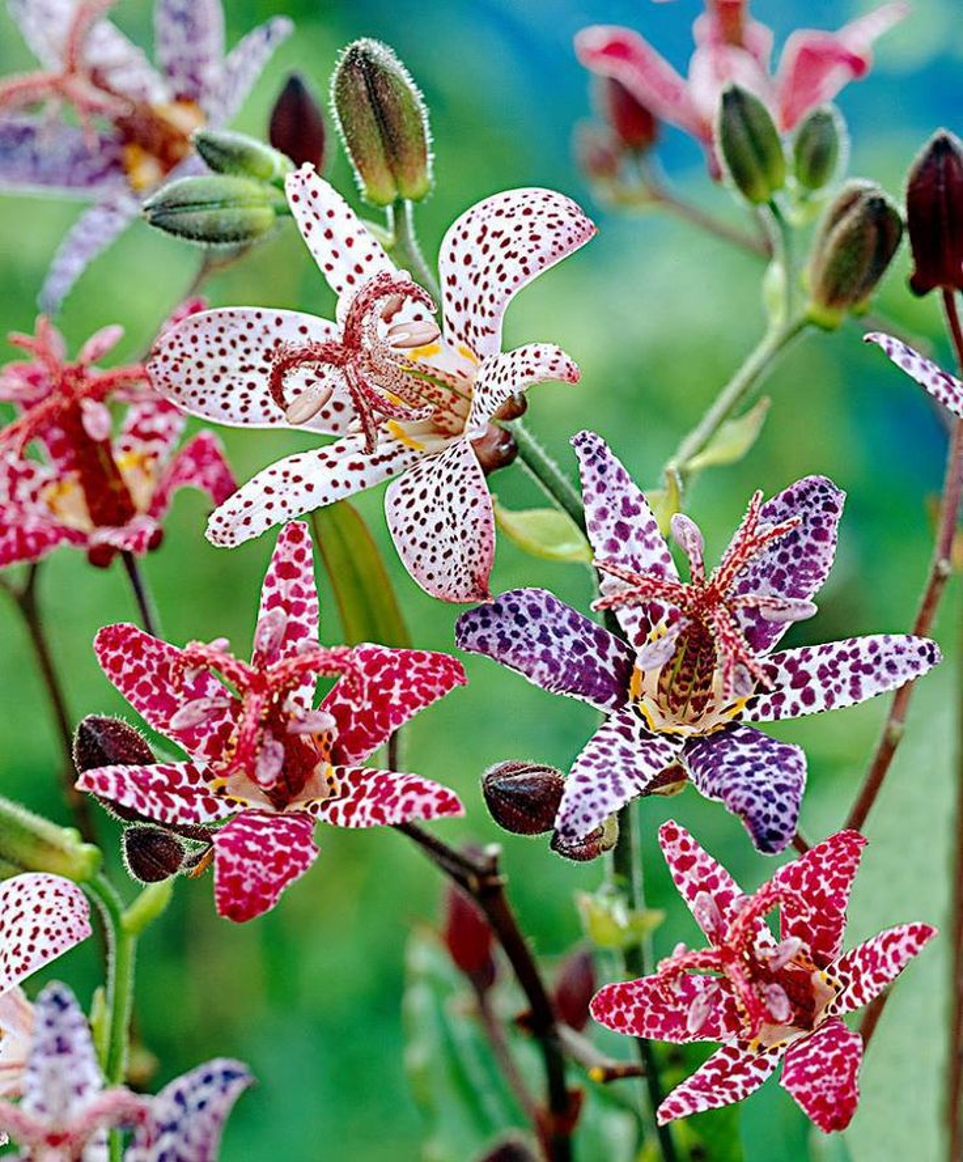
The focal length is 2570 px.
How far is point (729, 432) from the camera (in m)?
0.253
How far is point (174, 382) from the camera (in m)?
0.231
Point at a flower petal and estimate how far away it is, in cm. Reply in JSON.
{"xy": [306, 487], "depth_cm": 22.4}
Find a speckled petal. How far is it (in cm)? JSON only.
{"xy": [550, 647], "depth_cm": 21.6}
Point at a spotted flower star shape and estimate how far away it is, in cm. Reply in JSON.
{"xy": [692, 652], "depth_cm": 23.0}
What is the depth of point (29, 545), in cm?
24.6
